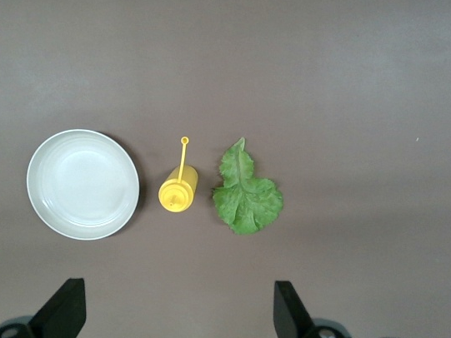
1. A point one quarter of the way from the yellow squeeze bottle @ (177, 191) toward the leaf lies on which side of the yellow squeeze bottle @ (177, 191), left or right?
Right.
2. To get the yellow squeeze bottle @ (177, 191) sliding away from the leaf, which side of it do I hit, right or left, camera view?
Right.
